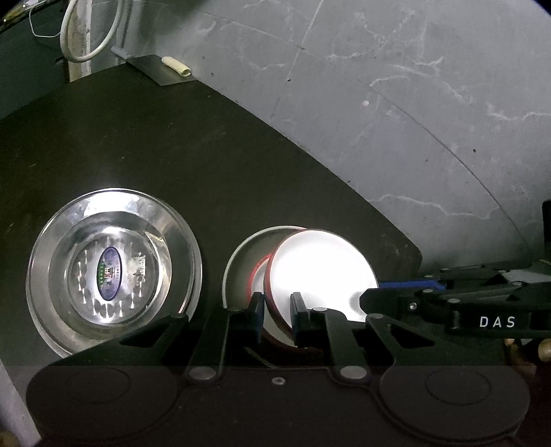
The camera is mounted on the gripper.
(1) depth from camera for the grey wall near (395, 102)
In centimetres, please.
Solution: 26.1 centimetres or so.
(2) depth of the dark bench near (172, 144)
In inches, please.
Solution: It's 11.8 inches away.
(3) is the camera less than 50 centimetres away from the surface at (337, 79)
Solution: yes
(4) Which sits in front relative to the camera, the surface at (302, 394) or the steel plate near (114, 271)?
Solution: the surface at (302, 394)
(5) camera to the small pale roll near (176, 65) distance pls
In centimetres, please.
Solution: Estimated at 39.4 centimetres.
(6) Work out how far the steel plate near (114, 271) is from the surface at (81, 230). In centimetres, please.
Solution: Around 5.1 centimetres, point to point.
